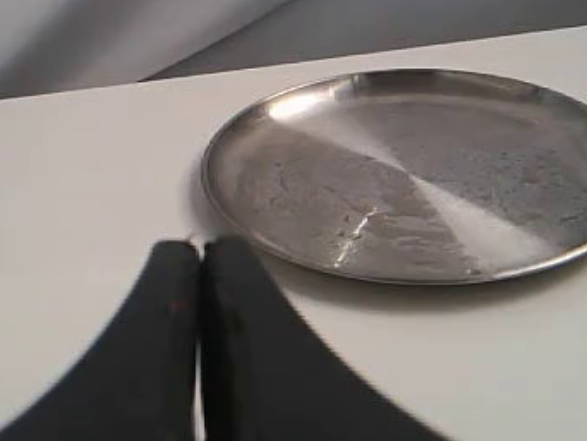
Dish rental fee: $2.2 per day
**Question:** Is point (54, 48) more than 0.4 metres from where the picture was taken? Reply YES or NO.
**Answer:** YES.

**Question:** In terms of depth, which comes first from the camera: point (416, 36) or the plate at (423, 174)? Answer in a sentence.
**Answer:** Looking at point (416, 36) and the plate at (423, 174), the camera sits closer to the plate at (423, 174).

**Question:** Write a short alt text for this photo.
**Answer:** A round, shiny metal plate rests on a pale surface in front of a dark gripper.

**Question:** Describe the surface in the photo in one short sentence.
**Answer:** It is a smooth, flat, off-white surface, like a tabletop.

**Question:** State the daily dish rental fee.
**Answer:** $2.2 per day

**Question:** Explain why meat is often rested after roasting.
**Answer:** Resting helps the meat hold on to its juices when it is cut.

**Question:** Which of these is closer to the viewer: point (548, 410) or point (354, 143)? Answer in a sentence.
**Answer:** Looking at point (548, 410) and point (354, 143), what sits nearer the lens is point (548, 410).

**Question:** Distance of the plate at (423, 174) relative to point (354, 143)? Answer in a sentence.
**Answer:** The actual distance between point (354, 143) and the plate at (423, 174) is close to 0.058 metres.

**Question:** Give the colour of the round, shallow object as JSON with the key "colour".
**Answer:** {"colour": "silver"}

